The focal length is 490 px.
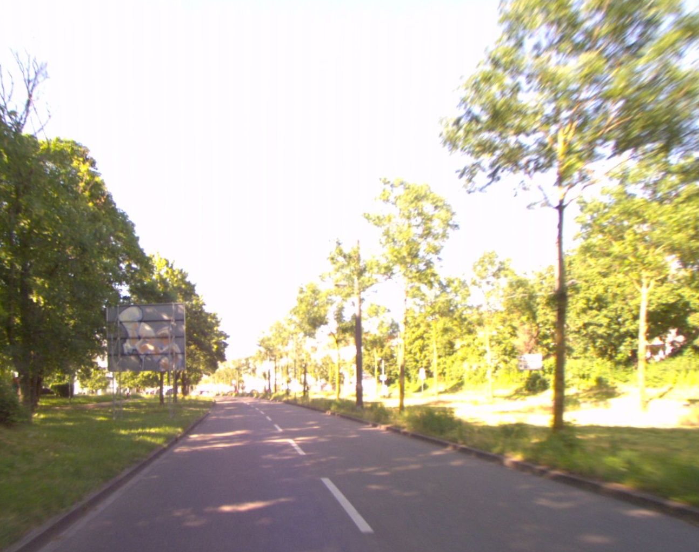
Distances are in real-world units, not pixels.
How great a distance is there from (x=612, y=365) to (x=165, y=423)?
3435cm

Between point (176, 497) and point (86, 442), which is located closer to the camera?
point (176, 497)

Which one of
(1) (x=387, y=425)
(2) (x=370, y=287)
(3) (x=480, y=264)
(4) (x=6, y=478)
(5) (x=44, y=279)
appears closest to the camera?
(4) (x=6, y=478)

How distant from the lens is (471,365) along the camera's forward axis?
60011 mm

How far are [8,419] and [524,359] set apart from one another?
43024 mm

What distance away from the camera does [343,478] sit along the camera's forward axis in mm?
8214

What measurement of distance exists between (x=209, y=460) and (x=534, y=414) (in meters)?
16.0

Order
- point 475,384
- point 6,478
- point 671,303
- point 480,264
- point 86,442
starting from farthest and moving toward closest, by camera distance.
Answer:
1. point 475,384
2. point 671,303
3. point 480,264
4. point 86,442
5. point 6,478

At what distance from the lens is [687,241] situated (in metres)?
19.3

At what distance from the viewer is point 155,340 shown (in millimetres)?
20487

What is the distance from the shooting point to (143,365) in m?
20.1

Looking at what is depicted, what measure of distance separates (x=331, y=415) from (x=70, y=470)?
18.3 metres

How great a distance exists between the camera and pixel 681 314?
34570mm

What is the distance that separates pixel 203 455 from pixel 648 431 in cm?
1185

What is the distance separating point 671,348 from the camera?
3812cm

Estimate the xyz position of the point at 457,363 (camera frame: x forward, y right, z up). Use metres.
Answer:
(63.33, 12.65, -10.96)

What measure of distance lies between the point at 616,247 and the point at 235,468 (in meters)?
17.7

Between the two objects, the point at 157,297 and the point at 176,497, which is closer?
the point at 176,497

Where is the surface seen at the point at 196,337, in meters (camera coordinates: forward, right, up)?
(38.44, -12.52, -4.72)

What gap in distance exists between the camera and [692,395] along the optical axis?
3077 centimetres

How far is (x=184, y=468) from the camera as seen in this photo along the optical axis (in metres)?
9.14

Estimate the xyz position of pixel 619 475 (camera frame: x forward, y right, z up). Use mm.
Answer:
(7358, 3735, -2849)

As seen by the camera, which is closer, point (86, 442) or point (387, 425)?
point (86, 442)
